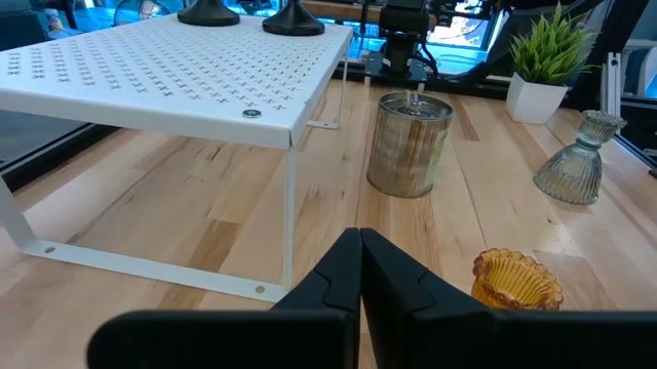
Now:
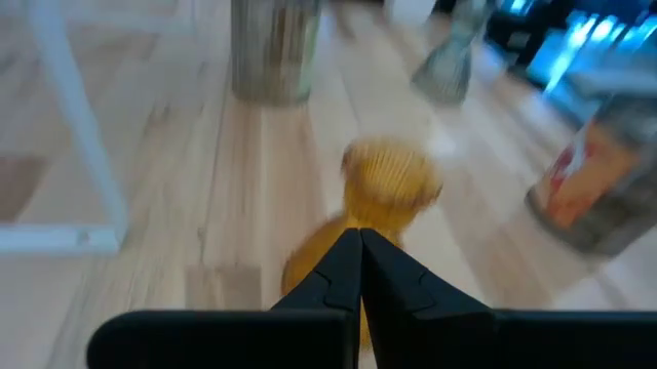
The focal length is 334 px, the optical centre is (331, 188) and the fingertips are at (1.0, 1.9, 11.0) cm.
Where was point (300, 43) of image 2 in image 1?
[430, 150]
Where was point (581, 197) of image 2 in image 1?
out of view
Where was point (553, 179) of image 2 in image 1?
out of view
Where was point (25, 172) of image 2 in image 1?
[224, 235]
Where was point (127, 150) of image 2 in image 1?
[289, 225]
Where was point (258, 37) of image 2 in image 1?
[395, 144]
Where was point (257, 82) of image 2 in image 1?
[389, 177]
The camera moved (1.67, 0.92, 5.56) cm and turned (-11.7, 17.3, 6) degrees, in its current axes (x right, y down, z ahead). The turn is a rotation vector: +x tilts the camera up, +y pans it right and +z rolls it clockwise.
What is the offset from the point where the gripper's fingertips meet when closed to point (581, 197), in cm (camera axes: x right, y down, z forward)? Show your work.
In image 1: out of view, so can't triangulate
Depth ≈ 24.7 cm
Right of the camera ≈ 18.8 cm
Down from the camera ≈ 0.7 cm
From the fingertips = (right, down, depth) - fingertips = (18.8, 0.7, 24.7) - (1.0, 1.9, 11.0) = (17.8, -1.2, 13.7) cm
If I closed now, would that point be between the fingertips? no
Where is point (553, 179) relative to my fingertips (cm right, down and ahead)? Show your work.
In image 1: out of view, so can't triangulate
Depth ≈ 27.0 cm
Right of the camera ≈ 18.3 cm
Down from the camera ≈ -0.7 cm
From the fingertips = (right, down, depth) - fingertips = (18.3, -0.7, 27.0) - (1.0, 1.9, 11.0) = (17.3, -2.6, 16.0) cm
If I closed now, would that point be between the fingertips? no
